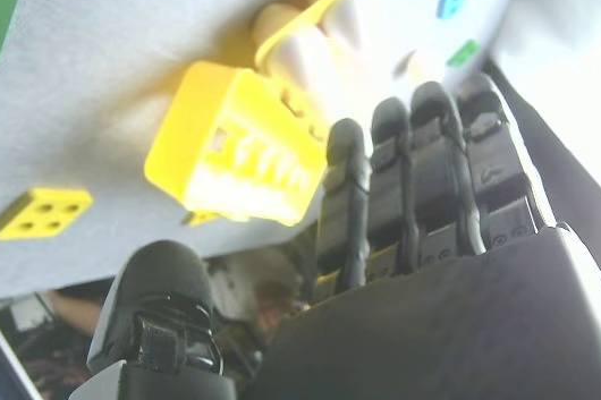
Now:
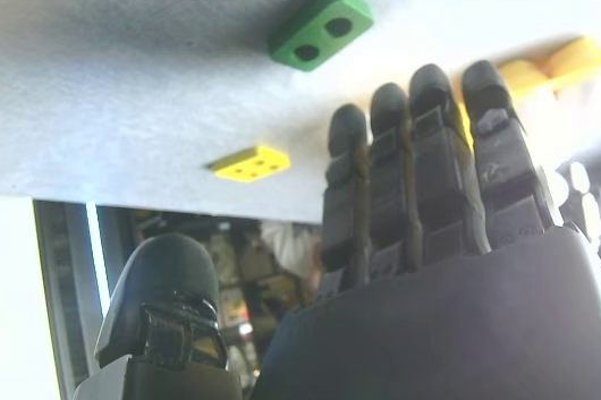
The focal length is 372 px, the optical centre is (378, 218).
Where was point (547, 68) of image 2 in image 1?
[303, 4]
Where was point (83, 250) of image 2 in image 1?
out of view
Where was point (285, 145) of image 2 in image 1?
[67, 178]
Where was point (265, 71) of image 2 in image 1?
out of view
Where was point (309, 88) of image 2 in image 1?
[29, 99]
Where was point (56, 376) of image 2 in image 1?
out of view
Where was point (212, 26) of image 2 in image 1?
out of view
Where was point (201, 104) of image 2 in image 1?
out of view
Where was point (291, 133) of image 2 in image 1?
[61, 160]
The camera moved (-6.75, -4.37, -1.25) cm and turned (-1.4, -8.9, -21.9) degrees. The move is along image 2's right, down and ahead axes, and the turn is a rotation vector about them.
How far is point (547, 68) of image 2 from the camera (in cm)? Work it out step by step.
Same point in image 1: (303, 4)
Lens distortion: small
Without the rotation = (303, 4) rotated by (1.4, 8.9, 21.9) degrees = (447, -9)
Shift in x = 447 − 547 = -100 px
Pixels from centre = 447 − 378 = 69 px
Depth = (focal length × move right − pixels from centre × move ahead) / shift = (372 × (-6.75) − 69 × (-1.25)) / (-100) = (-2511 − (-86.25)) / (-100) = -2424.75 / (-100) = 24.2 cm
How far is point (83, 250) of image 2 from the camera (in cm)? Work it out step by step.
Same point in image 1: out of view, so can't triangulate
Depth by eye ≈ 40.3 cm
